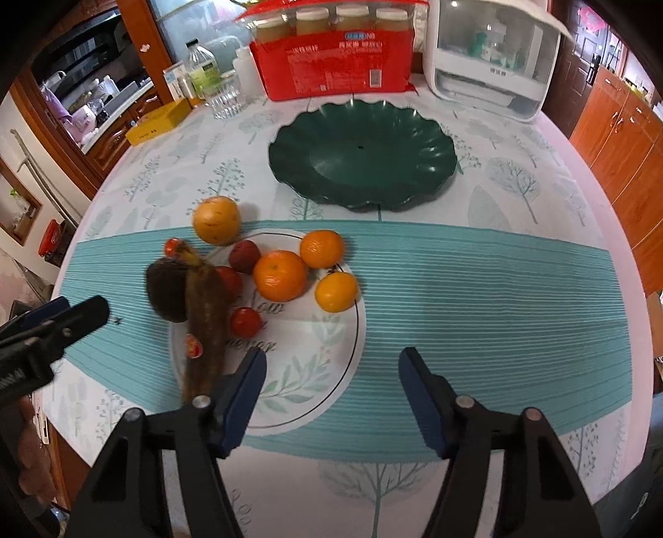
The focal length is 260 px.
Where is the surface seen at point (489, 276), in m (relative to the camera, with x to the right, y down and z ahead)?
(0.158, -0.008, 0.221)

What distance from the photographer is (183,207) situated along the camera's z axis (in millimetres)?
306

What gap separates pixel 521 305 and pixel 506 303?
0.019m

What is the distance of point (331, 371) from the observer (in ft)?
0.668

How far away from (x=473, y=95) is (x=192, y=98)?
26.54 inches

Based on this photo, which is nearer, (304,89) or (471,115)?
(471,115)

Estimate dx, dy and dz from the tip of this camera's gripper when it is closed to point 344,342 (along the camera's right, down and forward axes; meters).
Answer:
(0.009, 0.012, 0.083)

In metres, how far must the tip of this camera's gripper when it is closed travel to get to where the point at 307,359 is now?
0.088

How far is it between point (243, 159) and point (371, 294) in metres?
0.280

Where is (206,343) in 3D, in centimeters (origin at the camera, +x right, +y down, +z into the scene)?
(-10.4, 4.9, 18.6)

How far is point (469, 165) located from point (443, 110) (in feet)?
0.555

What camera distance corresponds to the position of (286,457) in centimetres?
17.5

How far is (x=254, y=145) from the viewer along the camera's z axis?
0.345 m

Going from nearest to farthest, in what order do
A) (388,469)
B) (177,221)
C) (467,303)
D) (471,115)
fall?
1. (388,469)
2. (467,303)
3. (177,221)
4. (471,115)

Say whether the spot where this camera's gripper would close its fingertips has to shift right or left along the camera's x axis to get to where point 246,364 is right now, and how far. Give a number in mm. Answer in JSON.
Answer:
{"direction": "left", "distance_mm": 37}

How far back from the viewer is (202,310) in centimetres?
18.4

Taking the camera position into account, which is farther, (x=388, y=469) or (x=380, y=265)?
(x=380, y=265)

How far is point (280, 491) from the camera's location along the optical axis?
0.161m

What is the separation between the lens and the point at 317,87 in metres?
0.377

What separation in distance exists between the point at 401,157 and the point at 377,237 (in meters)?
0.129

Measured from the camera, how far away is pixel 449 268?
23.0 centimetres

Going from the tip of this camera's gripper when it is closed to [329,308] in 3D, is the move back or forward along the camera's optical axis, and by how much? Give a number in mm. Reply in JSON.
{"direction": "forward", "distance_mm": 80}

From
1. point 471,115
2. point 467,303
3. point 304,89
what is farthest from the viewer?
point 304,89

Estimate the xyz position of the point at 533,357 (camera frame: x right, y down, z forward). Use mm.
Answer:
(197, 71, 183)

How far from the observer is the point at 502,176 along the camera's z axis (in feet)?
0.901

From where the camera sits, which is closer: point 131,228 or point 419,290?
point 419,290

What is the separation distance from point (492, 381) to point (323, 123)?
0.396 metres
